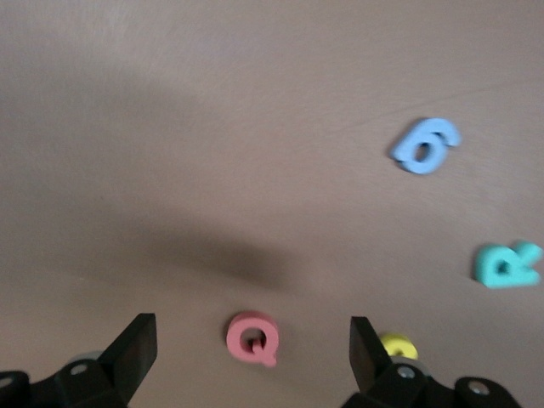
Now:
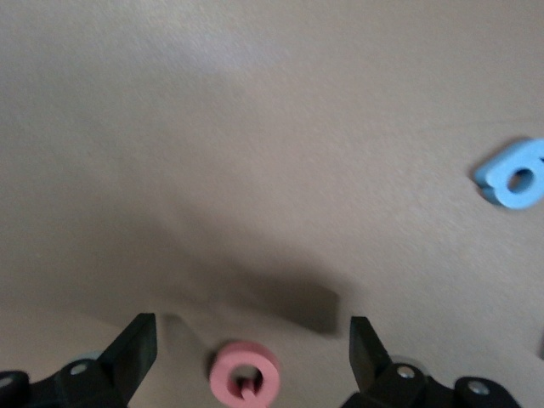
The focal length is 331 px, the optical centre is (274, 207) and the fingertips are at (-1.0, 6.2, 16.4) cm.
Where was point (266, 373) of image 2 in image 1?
[268, 332]
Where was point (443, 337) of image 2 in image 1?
[397, 280]
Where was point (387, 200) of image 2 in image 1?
[329, 183]
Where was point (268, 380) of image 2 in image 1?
[270, 337]
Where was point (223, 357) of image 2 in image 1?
[233, 324]
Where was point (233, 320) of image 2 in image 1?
[235, 298]
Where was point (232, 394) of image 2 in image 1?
[245, 351]
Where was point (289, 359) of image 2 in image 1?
[283, 316]
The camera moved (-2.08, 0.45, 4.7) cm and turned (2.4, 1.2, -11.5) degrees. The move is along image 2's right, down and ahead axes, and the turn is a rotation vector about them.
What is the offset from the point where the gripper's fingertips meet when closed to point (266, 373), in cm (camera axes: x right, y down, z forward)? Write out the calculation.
In image 1: (268, 332)
Lens distortion: small
With the camera's turn undone = (268, 332) rotated by (-2.4, -1.2, 11.5) degrees = (234, 344)
Parallax in x = 234 - 266 = -32 px
Pixels from centre = 234 - 274 = -40 px
Depth = (focal length · move right - pixels from centre · move ahead) / parallax = (331 · (-2.08) - (-40) · 4.7) / (-32) = (-688.48 - (-188)) / (-32) = -500.48 / (-32) = 15.6 cm
Right of the camera = (x - centre x) · depth / focal length = (266 - 274) · 15.6 / 331 = -0.4 cm
Down from the camera = (y - centre y) · depth / focal length = (373 - 207) · 15.6 / 331 = 7.8 cm
Offset = (right, down, depth) - fingertips = (-0.4, 7.8, 15.6) - (-1.0, 6.2, 16.4) = (0.6, 1.6, -0.8) cm
Would closing now pinch that exact spot? maybe
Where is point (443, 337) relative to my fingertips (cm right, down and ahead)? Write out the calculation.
In image 1: (397, 280)
Lens distortion: small
With the camera's turn undone = (397, 280) rotated by (-2.4, -1.2, 11.5) degrees = (372, 317)
Parallax in x = 372 - 443 = -71 px
Pixels from centre = 372 - 274 = 98 px
Depth = (focal length · move right - pixels from centre · move ahead) / parallax = (331 · (-2.08) - 98 · 4.7) / (-71) = (-688.48 - 460.6) / (-71) = -1149.08 / (-71) = 16.2 cm
Right of the camera ≈ 8.4 cm
Down from the camera ≈ 6.5 cm
Offset = (right, down, depth) - fingertips = (8.4, 6.5, 16.2) - (-1.0, 6.2, 16.4) = (9.4, 0.3, -0.2) cm
Would closing now pinch that exact spot? no
